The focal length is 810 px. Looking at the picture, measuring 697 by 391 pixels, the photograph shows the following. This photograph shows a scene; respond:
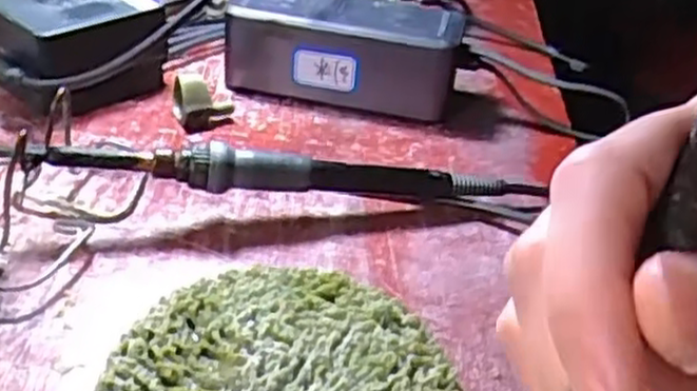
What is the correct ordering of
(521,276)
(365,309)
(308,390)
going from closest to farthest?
(521,276) → (308,390) → (365,309)

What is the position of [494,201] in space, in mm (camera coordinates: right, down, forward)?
(68, 3, 384)

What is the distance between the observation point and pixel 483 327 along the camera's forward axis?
1.046 feet

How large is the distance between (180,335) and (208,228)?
121 millimetres

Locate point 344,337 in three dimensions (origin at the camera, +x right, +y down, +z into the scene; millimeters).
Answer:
(-1, 42, 242)

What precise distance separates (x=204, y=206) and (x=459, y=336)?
132 mm

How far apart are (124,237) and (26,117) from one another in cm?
11.9

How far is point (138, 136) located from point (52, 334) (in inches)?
5.70

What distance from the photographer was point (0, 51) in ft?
1.44

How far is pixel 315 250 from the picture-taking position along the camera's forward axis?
1.140 feet

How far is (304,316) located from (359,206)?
0.14 metres

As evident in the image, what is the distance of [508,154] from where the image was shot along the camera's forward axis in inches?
16.89

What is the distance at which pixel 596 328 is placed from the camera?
0.426 feet

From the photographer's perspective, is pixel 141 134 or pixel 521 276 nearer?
pixel 521 276

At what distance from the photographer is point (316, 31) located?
43.6 centimetres

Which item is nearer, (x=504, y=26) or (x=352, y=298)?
(x=352, y=298)

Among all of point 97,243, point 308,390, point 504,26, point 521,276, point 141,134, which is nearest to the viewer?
point 521,276

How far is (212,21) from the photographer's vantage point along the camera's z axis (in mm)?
472

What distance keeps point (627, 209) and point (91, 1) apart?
1.200 feet

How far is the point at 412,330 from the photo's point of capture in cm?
24.8

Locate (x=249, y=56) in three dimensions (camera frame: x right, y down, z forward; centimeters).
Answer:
(-5.6, -7.9, 45.6)

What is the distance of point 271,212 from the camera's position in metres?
0.38

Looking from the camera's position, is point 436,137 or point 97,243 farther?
point 436,137
